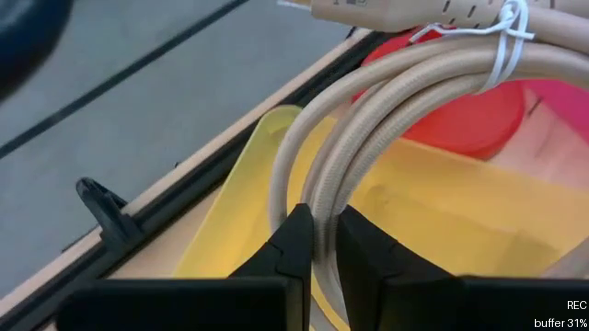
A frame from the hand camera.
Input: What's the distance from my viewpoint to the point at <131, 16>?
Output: Maybe 74.5in.
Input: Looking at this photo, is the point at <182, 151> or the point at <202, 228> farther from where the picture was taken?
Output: the point at <182, 151>
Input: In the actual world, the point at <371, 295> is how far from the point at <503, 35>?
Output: approx 3.2in
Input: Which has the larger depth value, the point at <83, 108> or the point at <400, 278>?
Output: The point at <83, 108>, I'd say.
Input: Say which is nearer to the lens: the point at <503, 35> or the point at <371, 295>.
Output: Pretty sure it's the point at <371, 295>.
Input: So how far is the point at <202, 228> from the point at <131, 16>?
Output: My estimate is 87.2in.
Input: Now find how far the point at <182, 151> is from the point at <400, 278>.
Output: approx 55.5in
